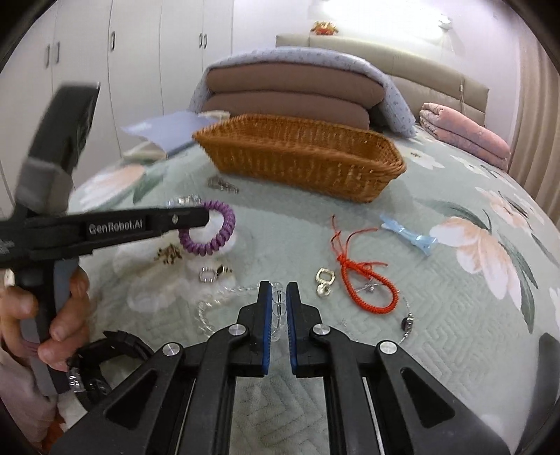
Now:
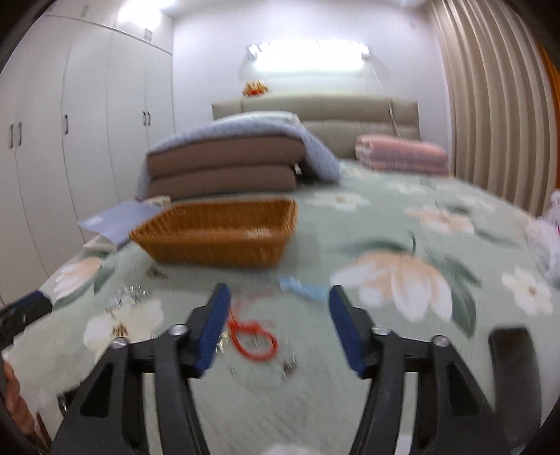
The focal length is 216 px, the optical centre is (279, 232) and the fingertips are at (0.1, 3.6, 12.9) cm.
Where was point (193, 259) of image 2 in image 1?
[272, 174]
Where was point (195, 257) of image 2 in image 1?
[277, 171]
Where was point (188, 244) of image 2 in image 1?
[279, 150]
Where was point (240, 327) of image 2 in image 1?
[351, 266]
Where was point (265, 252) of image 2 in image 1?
[371, 180]
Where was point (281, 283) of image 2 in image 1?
[384, 222]
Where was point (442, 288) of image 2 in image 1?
[514, 276]
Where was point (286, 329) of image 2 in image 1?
[400, 278]
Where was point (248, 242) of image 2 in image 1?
[359, 162]
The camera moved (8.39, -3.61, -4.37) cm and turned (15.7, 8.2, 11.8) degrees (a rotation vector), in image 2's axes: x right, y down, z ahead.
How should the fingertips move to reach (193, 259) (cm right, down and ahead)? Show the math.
In image 1: (272, 174)
Lens distortion: too large to triangulate
Estimated depth ≈ 31.5 cm
Right of the camera ≈ -13.5 cm
Down from the camera ≈ 4.1 cm
From the fingertips = (right, down, depth) - fingertips = (-13.5, 4.1, 31.5) - (0.1, 3.6, 12.9) = (-13.6, 0.5, 18.6) cm
Between the fingers? no
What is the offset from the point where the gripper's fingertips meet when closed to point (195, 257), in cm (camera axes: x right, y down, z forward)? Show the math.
In image 1: (277, 171)
Lens distortion: too large to triangulate
Estimated depth ≈ 31.1 cm
Right of the camera ≈ -12.9 cm
Down from the camera ≈ 3.7 cm
From the fingertips = (right, down, depth) - fingertips = (-12.9, 3.7, 31.1) - (0.1, 3.6, 12.9) = (-13.0, 0.1, 18.2) cm
Between the fingers? no
